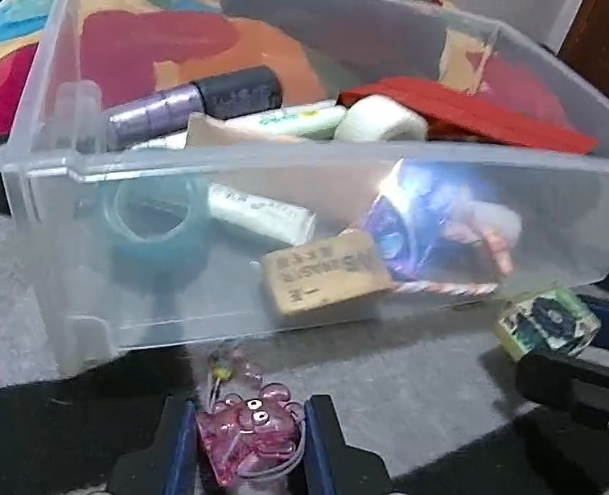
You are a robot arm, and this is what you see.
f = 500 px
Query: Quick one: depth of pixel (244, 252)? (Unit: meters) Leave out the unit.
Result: 0.123
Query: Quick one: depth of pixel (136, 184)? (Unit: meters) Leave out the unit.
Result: 0.095
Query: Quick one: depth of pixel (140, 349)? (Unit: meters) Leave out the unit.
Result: 0.141
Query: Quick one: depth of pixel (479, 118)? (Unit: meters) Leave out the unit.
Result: 0.216
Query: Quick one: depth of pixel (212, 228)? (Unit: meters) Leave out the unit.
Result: 0.112
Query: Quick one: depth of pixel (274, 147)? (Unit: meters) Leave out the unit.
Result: 0.105
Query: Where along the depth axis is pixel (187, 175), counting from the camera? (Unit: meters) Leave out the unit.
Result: 0.098
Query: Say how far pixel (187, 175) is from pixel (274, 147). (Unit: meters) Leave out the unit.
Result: 0.020
